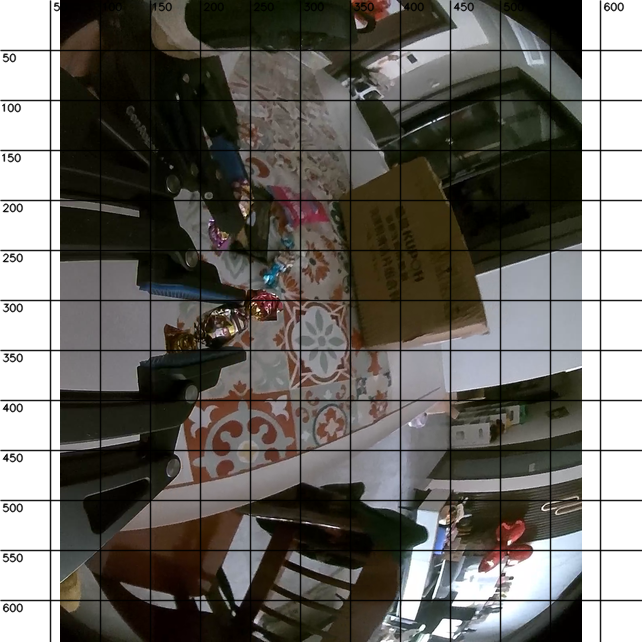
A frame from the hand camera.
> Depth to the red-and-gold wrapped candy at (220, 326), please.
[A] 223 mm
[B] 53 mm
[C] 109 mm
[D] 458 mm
C
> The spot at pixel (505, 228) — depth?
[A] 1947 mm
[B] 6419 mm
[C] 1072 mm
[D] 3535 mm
C
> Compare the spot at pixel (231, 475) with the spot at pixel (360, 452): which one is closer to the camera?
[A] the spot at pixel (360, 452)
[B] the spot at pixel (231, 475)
B
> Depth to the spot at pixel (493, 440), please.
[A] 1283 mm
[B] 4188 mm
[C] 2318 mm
C
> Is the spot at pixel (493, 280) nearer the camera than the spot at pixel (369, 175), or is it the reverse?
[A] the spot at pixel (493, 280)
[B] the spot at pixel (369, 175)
B
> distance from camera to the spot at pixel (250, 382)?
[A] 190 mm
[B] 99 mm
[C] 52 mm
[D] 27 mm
A
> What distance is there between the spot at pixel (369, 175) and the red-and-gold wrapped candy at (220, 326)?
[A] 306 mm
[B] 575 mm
B
